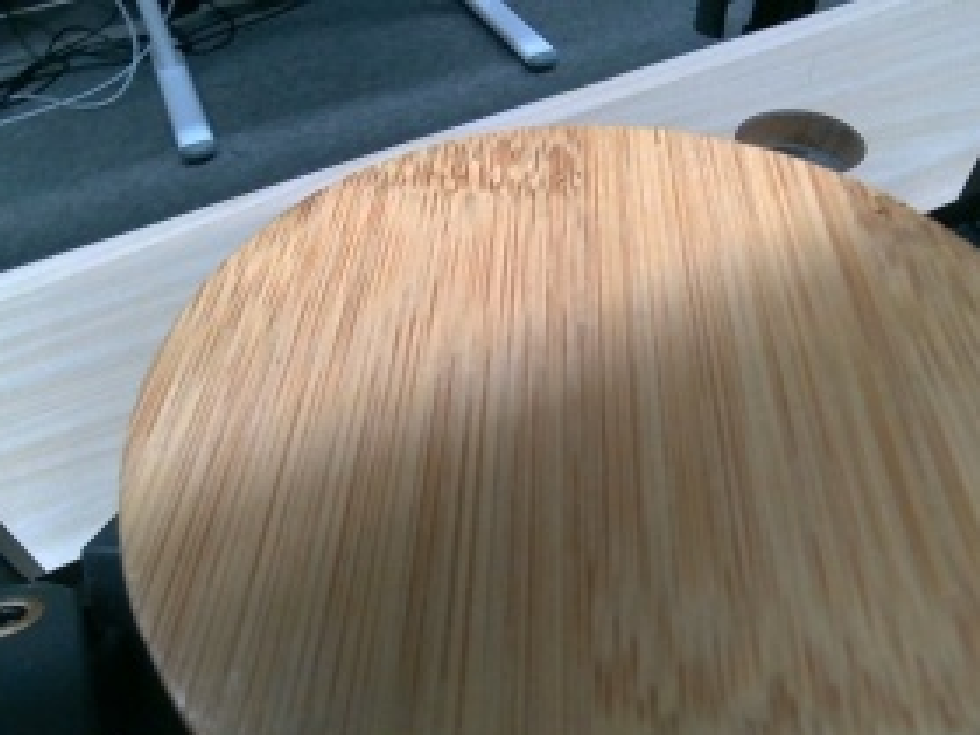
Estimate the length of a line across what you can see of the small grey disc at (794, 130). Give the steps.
Physical span ≈ 4.9 cm
Edges: (750, 117), (867, 153)
Span in pixels = sqrt((867 - 750)^2 + (153 - 117)^2) = 122 px
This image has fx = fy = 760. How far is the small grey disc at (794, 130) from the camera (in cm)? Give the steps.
Depth = focal length * physical span / span in pixels = 760 * 4.9 / 122 = 30.5 cm
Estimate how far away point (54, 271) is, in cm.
27.8
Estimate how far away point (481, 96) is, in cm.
155.5
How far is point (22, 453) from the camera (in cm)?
22.3
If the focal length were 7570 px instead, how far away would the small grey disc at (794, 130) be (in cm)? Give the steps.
Depth = focal length * physical span / span in pixels = 7570 * 4.9 / 122 = 304.0 cm
